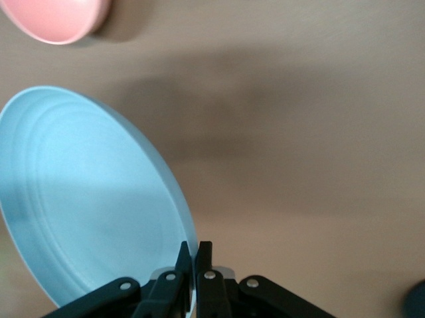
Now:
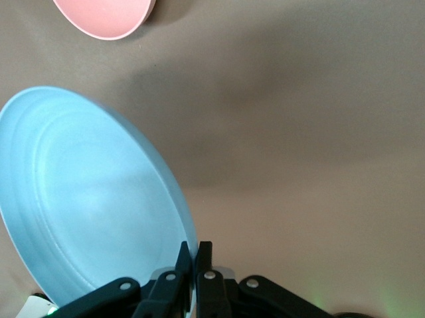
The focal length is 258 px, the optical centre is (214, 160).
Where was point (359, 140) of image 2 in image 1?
[271, 188]
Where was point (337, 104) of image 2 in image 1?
[256, 152]
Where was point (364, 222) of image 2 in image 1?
[268, 262]
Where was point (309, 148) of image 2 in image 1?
[228, 186]
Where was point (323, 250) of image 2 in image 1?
hidden
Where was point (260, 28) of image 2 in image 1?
[199, 70]
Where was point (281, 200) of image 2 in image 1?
[198, 229]
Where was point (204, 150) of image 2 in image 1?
hidden
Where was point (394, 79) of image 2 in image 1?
[304, 142]
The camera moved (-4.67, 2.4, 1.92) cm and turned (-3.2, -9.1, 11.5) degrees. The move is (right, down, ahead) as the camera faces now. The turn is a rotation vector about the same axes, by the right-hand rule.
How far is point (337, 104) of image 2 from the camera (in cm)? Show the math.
In image 1: (256, 152)
Lens distortion: small
Without the rotation = (256, 152) rotated by (3.2, 9.1, -11.5) degrees = (295, 124)
Disparity in x = 295 - 337 = -42 px
Pixels from centre = 295 - 214 = 81 px
Depth = (focal length * move right - pixels from centre * move ahead) / disparity = (258 * (-4.67) - 81 * 1.92) / (-42) = (-1204.86 - 155.52) / (-42) = -1360.38 / (-42) = 32.4 cm
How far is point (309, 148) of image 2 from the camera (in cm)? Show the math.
In image 1: (228, 186)
Lens distortion: small
Without the rotation = (228, 186) rotated by (3.2, 9.1, -11.5) degrees = (273, 164)
Disparity in x = 273 - 309 = -36 px
Pixels from centre = 273 - 214 = 59 px
Depth = (focal length * move right - pixels from centre * move ahead) / disparity = (258 * (-4.67) - 59 * 1.92) / (-36) = (-1204.86 - 113.28) / (-36) = -1318.14 / (-36) = 36.6 cm
